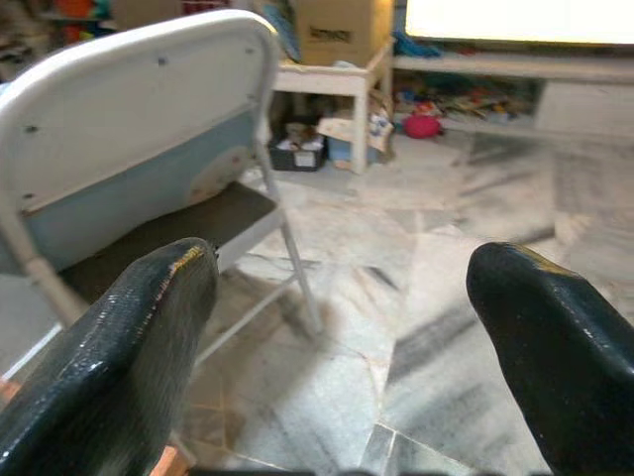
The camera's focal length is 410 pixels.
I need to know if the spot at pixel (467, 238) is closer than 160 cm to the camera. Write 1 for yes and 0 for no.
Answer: 1
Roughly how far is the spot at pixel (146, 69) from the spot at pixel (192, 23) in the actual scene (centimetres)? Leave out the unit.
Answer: 7.5
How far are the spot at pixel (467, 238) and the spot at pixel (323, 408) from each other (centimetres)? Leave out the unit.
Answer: 69.8
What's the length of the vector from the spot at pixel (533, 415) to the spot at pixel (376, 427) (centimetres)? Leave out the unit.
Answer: 84.0
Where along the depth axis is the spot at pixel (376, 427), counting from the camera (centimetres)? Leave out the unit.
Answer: 83.1
